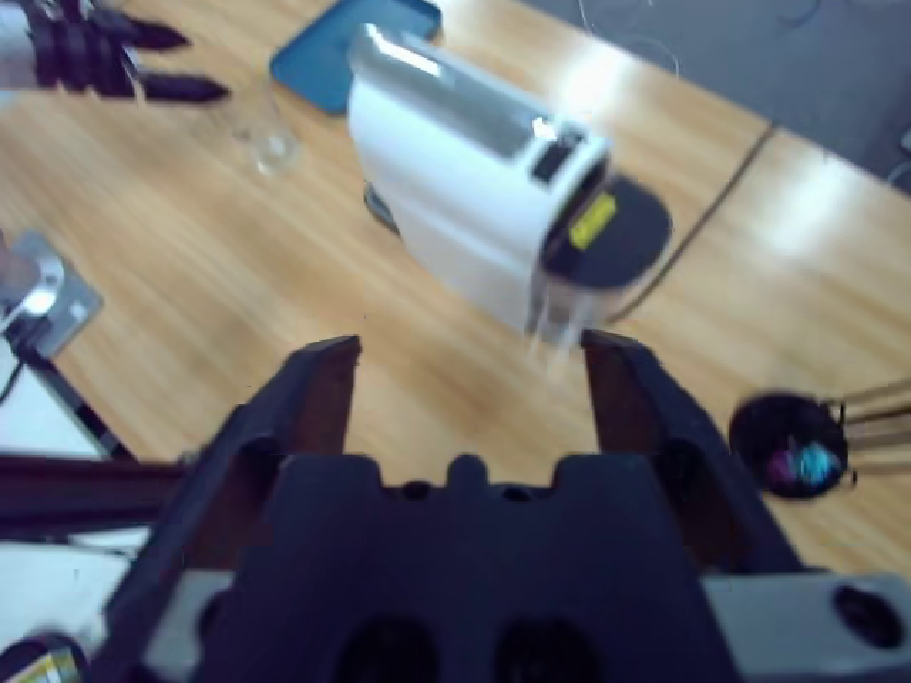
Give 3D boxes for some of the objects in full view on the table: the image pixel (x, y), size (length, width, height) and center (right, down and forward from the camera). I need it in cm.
white coffee machine: [515, 205]; [30.1, 10.2, 22.1]; [2.4, -11.3, 40.0] cm

